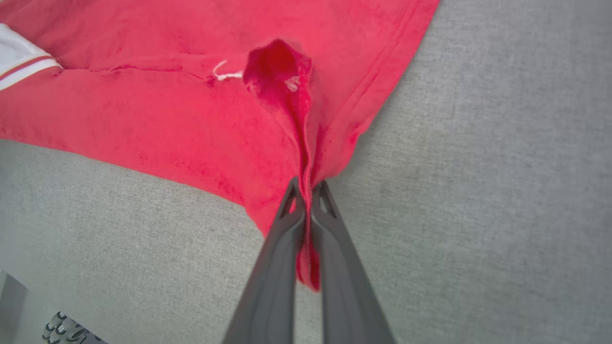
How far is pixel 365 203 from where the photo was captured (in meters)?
0.146

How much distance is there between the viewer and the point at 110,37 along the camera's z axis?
0.702ft

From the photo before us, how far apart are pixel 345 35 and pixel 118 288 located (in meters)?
0.265

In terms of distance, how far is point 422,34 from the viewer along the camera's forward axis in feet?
0.501

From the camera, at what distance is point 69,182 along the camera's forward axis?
0.207m

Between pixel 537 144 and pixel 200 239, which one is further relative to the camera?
pixel 200 239

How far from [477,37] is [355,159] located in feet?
0.369

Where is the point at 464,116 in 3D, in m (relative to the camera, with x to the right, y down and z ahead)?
(0.097, -0.033, 0.141)

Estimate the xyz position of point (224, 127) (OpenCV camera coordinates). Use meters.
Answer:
(-0.058, -0.030, 0.168)

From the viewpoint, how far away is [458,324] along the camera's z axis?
130mm

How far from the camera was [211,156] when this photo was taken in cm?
17.1

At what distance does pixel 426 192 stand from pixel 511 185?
4.7cm

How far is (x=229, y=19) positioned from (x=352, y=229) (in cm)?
18.0

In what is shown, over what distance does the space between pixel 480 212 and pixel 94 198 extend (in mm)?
290

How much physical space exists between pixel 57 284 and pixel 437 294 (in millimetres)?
320

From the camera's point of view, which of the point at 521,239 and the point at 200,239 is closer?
the point at 521,239

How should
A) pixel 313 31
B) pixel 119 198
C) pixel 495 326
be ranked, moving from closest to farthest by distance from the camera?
pixel 495 326 → pixel 313 31 → pixel 119 198

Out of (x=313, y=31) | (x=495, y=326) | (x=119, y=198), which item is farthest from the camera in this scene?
(x=119, y=198)

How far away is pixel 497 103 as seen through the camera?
0.453 feet

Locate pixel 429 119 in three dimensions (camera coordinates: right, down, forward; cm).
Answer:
(7.7, -3.2, 14.5)

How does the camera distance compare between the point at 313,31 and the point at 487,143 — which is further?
the point at 313,31

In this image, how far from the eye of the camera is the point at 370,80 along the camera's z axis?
15.2cm

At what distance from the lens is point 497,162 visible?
13.3cm
